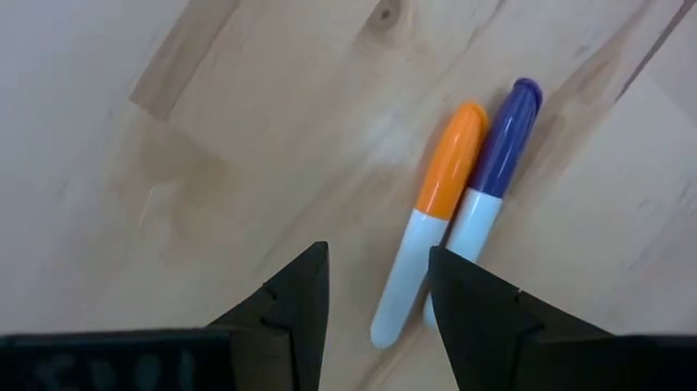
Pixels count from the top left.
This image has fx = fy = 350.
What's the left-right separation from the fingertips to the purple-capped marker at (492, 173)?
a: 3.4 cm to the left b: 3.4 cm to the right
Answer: b
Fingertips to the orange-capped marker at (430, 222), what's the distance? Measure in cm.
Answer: 1.9 cm
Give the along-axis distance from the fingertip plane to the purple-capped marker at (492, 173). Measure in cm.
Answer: 1.0 cm
